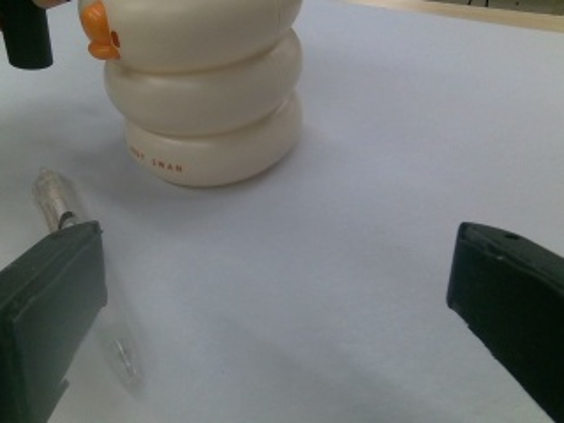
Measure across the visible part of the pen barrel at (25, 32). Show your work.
Actual size ~ 2.3 cm
Opposite edges: (4, 37), (45, 29)
Size in the image = sqrt((45 - 4)**2 + (37 - 29)**2) = 42 px
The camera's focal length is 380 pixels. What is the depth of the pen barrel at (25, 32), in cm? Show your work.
Distance from the camera = focal length * actual size / size in the image = 380 * 2.3 / 42 = 20.8 cm
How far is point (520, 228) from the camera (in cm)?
16.5
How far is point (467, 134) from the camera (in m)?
0.216
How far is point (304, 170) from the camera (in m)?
0.209
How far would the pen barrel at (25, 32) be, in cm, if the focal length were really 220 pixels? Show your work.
Distance from the camera = focal length * actual size / size in the image = 220 * 2.3 / 42 = 12.0 cm
